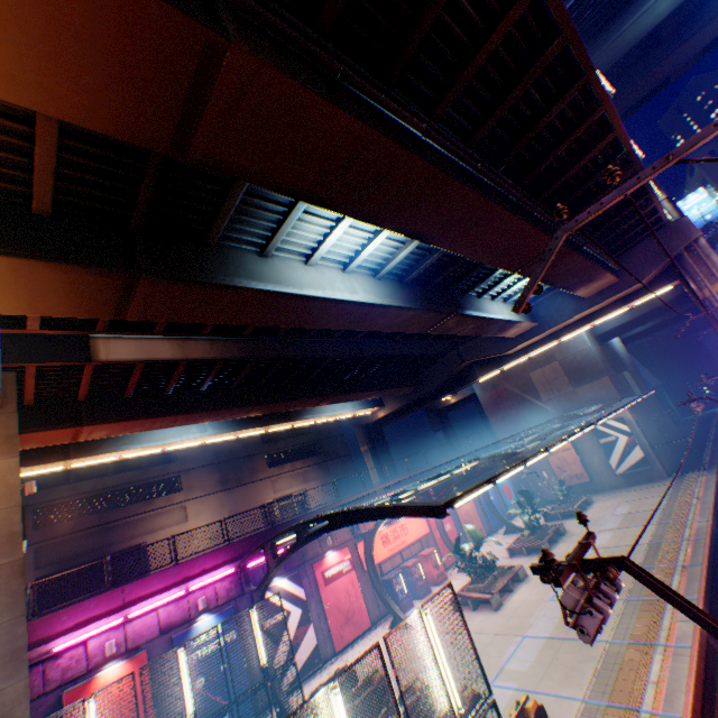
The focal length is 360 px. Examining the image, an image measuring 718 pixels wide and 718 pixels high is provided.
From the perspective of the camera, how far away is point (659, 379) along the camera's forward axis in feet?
222

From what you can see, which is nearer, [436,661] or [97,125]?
[97,125]

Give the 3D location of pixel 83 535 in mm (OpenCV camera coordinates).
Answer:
(-23291, 14943, 30359)

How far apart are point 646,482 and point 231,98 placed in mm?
37704

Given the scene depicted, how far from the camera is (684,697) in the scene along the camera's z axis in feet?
30.8

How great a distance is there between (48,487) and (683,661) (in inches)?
1640

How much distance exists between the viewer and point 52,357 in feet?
43.4

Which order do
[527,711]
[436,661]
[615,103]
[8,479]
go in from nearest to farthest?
[436,661] → [527,711] → [8,479] → [615,103]

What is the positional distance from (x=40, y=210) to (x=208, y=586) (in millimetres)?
16283

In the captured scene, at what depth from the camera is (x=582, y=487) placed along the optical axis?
33219 mm

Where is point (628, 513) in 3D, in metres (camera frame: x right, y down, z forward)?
(18.06, 10.33, 24.03)

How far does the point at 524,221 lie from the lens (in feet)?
40.2

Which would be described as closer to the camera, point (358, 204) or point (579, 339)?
point (358, 204)

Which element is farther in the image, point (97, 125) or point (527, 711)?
point (527, 711)

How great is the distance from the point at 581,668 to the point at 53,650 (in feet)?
59.1

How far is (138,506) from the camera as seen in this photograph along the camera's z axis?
33375mm

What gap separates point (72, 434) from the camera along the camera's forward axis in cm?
1611

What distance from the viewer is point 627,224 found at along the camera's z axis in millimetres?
18891

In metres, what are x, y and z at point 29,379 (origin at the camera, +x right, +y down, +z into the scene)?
(-12.43, 0.78, 13.55)

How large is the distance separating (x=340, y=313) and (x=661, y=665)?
588 inches

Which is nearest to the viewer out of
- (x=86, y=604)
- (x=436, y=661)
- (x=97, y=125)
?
(x=97, y=125)

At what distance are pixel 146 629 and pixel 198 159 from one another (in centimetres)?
1766

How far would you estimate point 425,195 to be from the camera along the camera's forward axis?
9328 millimetres
